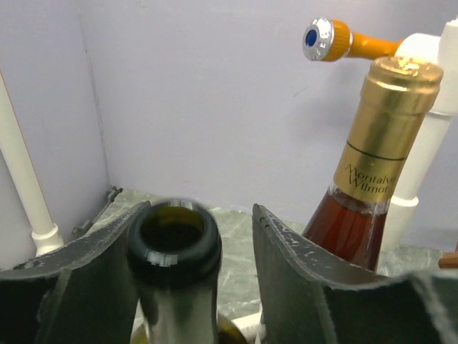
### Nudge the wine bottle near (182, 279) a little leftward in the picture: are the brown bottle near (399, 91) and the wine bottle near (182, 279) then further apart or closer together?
Further apart

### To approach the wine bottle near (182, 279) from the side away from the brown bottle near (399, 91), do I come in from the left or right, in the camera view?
Left

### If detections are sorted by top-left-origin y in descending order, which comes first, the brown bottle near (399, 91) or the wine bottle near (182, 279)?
The wine bottle

